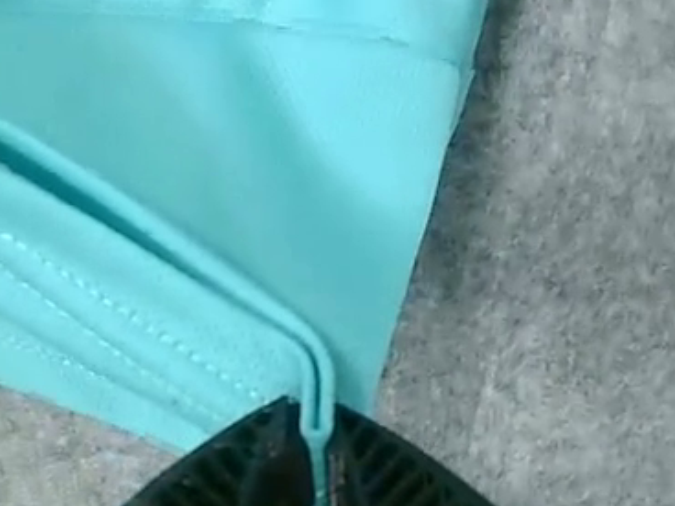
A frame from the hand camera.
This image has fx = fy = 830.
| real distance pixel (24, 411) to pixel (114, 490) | 1.0 inches. |
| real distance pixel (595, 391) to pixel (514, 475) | 1.1 inches. |
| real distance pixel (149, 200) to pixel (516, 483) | 4.1 inches. |
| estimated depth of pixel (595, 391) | 7.4 inches. |
